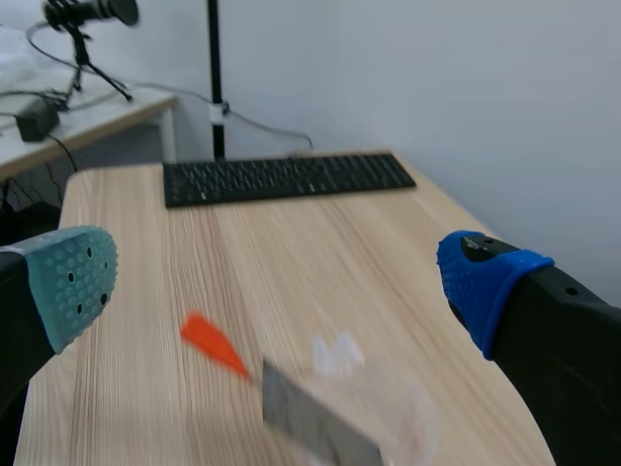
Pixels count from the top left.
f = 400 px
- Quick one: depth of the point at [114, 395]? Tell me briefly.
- Depth: 34.1 cm.
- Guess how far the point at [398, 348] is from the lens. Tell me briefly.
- The camera is 41.0 cm from the point at [398, 348].
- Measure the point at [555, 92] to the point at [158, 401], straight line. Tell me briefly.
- About 72.2 cm apart.
